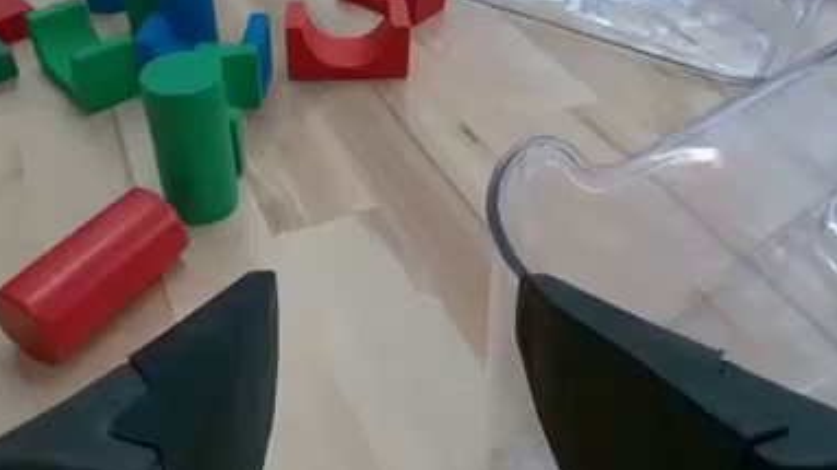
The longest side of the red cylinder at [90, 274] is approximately 65 mm.
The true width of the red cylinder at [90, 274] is 32 mm.
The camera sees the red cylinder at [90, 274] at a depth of 228 mm.
